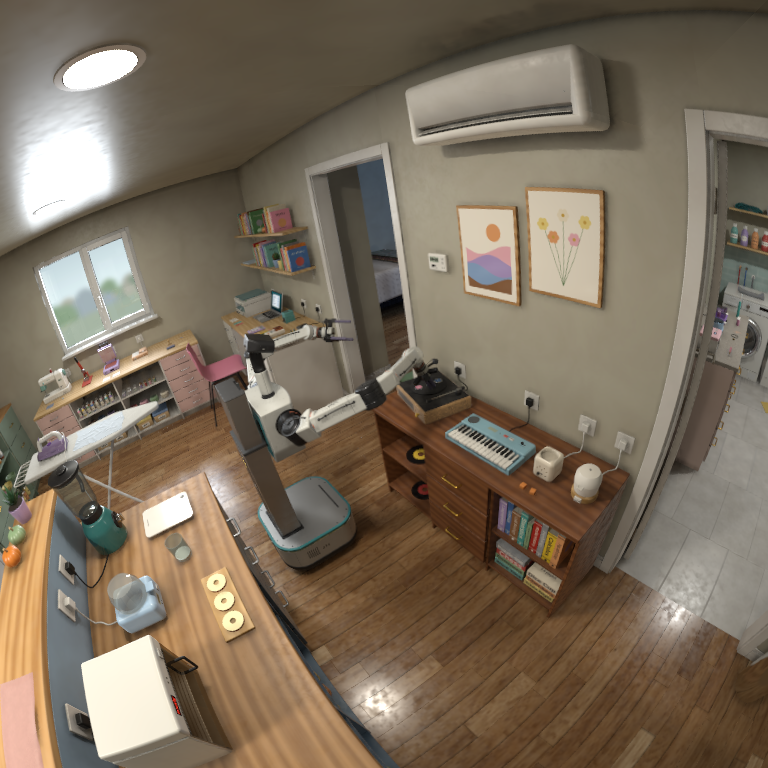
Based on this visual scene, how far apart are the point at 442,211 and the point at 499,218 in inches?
14.00

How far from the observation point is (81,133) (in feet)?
3.084

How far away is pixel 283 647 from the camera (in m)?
0.810

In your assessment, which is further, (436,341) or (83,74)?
(436,341)

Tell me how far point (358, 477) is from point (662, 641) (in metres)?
2.212

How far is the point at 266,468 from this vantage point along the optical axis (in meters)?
1.733

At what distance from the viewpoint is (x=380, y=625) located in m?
1.661

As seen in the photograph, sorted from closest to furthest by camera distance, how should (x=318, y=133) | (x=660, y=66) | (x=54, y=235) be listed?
(x=660, y=66) < (x=318, y=133) < (x=54, y=235)

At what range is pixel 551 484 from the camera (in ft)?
4.624

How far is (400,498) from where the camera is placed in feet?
7.987

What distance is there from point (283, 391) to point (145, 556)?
0.974 metres

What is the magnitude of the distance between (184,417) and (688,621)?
15.168ft

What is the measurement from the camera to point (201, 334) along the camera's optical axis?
416.0cm

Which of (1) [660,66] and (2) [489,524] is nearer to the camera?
(1) [660,66]

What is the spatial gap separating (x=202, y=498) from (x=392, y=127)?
1962 mm

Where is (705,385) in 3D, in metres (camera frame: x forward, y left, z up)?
(1.823, -2.055, -0.010)

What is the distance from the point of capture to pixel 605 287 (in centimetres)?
118.1

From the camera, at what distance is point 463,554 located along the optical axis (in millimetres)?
1973

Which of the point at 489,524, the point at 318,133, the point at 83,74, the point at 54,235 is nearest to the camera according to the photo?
the point at 83,74

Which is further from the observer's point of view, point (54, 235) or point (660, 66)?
point (54, 235)

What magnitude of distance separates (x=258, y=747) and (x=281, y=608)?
886 millimetres

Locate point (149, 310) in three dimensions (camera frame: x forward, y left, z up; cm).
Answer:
(370.1, 266.3, 83.5)

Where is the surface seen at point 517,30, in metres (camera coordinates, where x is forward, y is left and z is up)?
(0.872, -0.473, 1.252)
